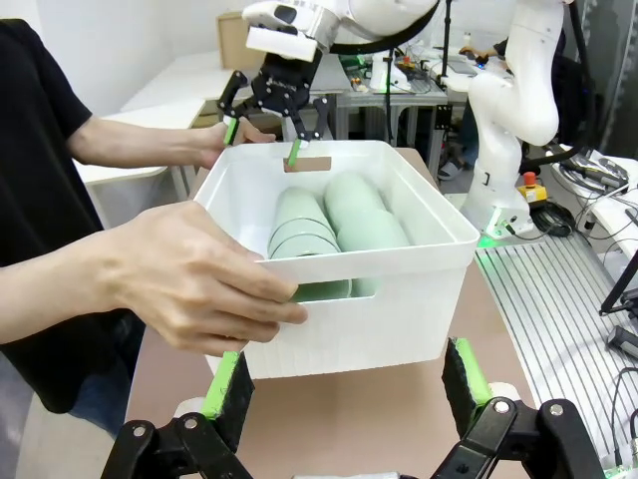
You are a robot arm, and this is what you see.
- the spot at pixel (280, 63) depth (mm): 426
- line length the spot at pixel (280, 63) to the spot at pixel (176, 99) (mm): 1659
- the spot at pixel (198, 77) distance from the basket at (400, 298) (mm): 2286
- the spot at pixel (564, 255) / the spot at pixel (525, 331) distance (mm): 318
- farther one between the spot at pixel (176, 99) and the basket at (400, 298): spot at pixel (176, 99)
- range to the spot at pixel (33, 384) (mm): 426
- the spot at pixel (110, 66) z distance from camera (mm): 1795
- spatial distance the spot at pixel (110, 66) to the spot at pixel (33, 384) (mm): 2099
